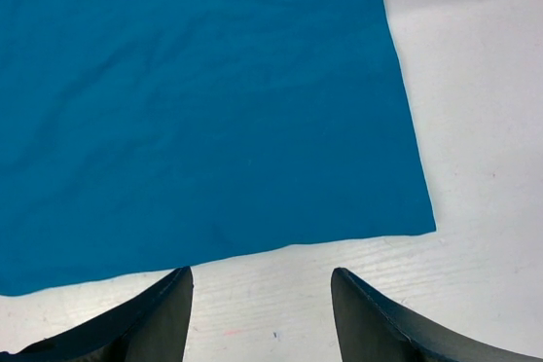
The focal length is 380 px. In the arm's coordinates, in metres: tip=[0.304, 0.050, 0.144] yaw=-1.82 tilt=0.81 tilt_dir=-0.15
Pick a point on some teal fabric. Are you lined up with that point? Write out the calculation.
Teal fabric: pixel (136, 131)
Going straight down, the gripper lands at: (281, 242)
Offset right in the picture: about -0.106 m
Offset up in the picture: about 0.080 m
Picture right, in the arm's axes = (cos(yaw), sin(yaw)) = (cos(-1.82), sin(-1.82)) = (-0.247, -0.969)
Picture up, in the arm's axes = (-sin(yaw), cos(yaw)) = (0.969, -0.247)
Move = offset right * picture right + offset up * picture up = -0.106 * (-0.247, -0.969) + 0.080 * (0.969, -0.247) = (0.104, 0.083) m
Goal = tip + move = (0.304, 0.050) + (0.104, 0.083) = (0.408, 0.133) m
Distance to move = sqrt(0.104^2 + 0.083^2) = 0.133 m
Lined up (within 0.02 m)? 0.133 >= 0.02, so no
